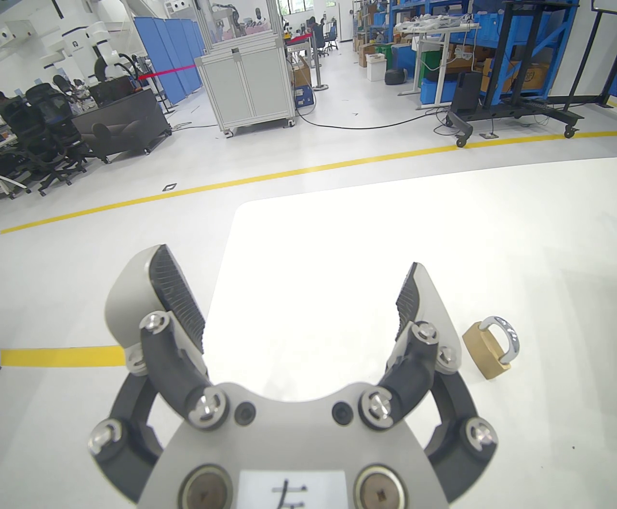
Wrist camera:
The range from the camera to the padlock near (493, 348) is 19.8 cm.
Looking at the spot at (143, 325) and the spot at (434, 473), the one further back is the spot at (143, 325).
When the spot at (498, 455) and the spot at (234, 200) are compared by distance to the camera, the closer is the spot at (498, 455).
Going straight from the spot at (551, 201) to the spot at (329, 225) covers 36.1 cm.
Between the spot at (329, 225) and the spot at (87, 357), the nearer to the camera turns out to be the spot at (329, 225).
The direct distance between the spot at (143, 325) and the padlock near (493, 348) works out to 26.5 cm.
